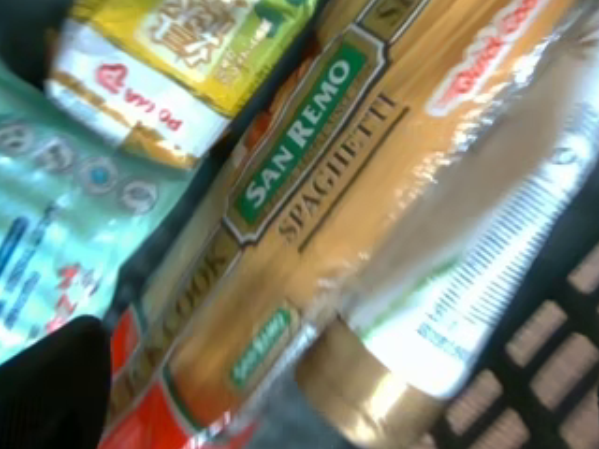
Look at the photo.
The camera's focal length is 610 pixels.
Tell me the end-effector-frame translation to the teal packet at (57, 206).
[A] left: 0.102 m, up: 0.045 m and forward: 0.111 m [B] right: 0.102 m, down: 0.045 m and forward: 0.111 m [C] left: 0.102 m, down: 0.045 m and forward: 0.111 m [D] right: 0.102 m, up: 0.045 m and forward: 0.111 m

[C]

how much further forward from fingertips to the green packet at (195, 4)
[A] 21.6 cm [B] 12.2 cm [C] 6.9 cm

[B]

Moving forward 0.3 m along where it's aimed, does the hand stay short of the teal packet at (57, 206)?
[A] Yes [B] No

[B]

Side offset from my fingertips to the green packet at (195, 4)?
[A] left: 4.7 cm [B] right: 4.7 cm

[A]

